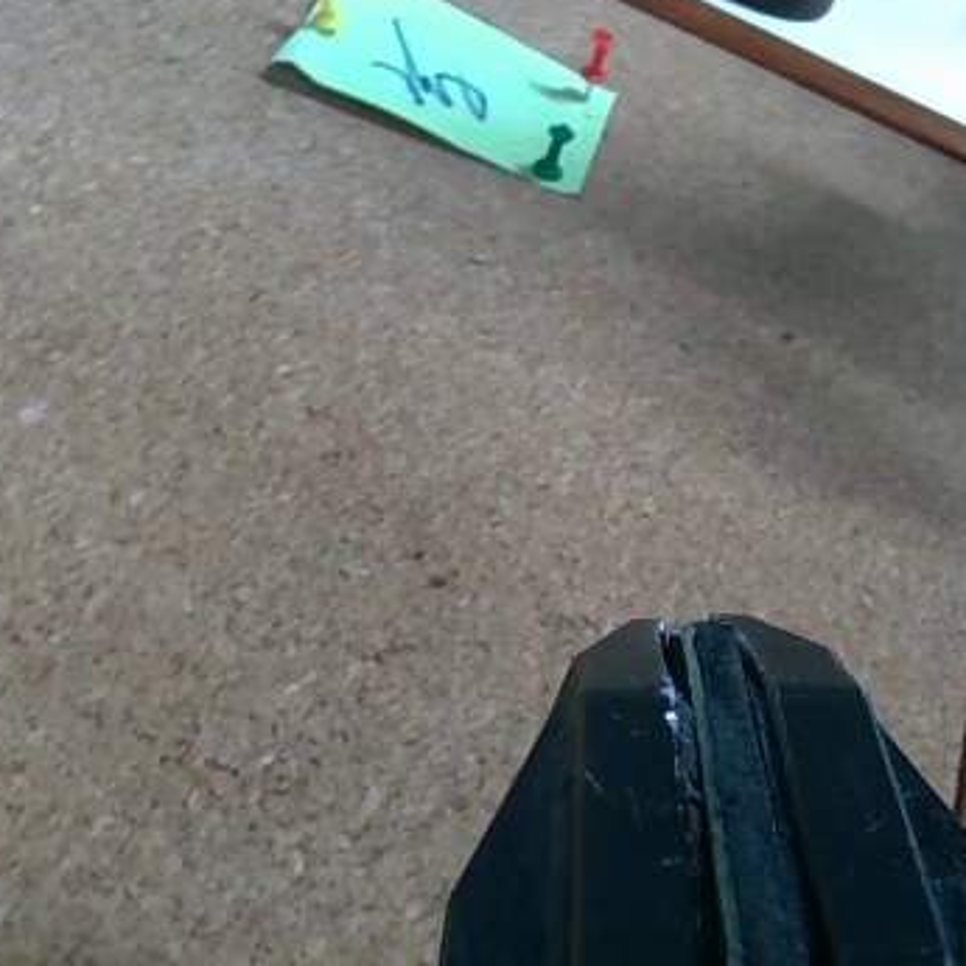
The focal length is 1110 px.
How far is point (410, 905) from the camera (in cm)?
15.2
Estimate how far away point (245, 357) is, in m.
0.203
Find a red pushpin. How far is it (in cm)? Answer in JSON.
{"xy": [595, 71], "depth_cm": 29.5}
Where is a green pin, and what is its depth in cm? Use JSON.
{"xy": [544, 169], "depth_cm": 26.2}
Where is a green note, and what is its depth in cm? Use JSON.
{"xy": [401, 51], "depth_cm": 27.2}
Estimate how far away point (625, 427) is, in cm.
22.0
